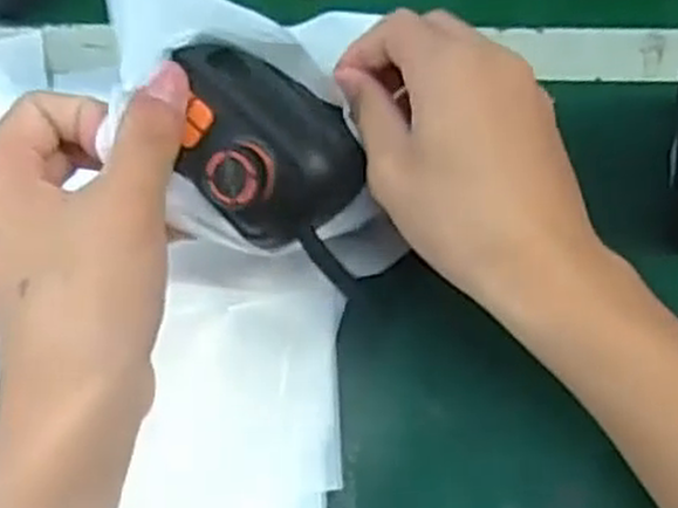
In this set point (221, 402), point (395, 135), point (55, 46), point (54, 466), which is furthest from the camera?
point (55, 46)

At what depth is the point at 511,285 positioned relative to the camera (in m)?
0.337

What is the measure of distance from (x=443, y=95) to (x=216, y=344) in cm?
15.7

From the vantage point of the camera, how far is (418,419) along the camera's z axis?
1.302ft

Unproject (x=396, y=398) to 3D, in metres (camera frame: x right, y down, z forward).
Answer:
(0.026, 0.063, 0.405)

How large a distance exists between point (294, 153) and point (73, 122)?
0.084 m

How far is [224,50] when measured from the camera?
386mm

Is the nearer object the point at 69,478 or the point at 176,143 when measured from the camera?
the point at 69,478

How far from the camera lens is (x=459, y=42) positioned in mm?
370

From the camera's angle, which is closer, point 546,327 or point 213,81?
point 546,327

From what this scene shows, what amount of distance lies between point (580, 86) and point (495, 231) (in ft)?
0.561

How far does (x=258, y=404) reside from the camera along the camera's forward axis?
416 mm

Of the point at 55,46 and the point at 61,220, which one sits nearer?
the point at 61,220

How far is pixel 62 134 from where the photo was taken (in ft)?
1.253

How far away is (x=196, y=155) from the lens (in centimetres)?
38.8

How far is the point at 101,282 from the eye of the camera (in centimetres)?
33.6

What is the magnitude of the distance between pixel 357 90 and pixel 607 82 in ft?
0.461

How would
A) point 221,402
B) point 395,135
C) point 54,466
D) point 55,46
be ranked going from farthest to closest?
point 55,46
point 221,402
point 395,135
point 54,466

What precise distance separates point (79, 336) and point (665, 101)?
0.287m

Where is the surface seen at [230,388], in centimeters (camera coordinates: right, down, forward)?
(-4.6, 5.9, 42.1)

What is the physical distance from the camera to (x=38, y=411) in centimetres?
32.9

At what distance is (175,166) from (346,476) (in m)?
0.144

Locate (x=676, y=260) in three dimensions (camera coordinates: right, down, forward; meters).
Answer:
(0.156, 0.003, 0.411)
